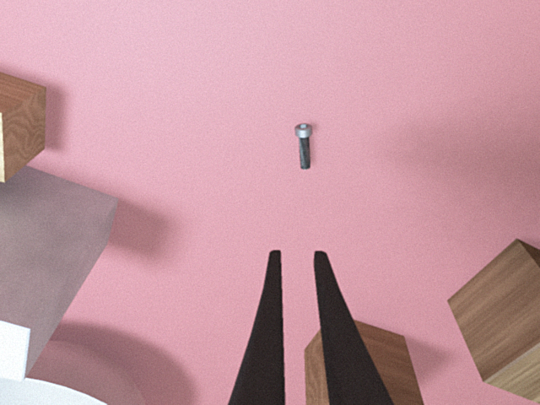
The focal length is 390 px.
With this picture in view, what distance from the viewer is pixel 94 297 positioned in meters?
0.292

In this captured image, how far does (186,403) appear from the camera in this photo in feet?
1.203

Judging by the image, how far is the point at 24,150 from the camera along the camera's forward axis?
202 mm

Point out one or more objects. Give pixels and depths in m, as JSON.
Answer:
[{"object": "block", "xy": [384, 357], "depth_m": 0.273}, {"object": "bolt", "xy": [304, 143], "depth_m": 0.208}]

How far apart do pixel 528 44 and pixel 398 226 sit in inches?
4.55

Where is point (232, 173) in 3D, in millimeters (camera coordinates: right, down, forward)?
(-22, -17, 228)

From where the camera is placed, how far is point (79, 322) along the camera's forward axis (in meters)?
0.308

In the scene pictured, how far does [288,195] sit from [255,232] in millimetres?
36

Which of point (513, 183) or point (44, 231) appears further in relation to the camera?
point (513, 183)

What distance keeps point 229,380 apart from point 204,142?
0.749 feet

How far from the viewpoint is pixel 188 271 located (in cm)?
27.3

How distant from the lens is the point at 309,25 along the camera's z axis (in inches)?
7.20

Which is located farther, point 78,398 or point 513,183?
point 78,398

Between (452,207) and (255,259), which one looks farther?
(255,259)

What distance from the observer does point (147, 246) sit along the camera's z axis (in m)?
0.262

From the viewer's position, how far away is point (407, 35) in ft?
0.601

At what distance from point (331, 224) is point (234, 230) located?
0.061 meters

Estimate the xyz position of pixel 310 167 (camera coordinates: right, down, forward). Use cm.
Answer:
(2.2, -1.9, 21.7)
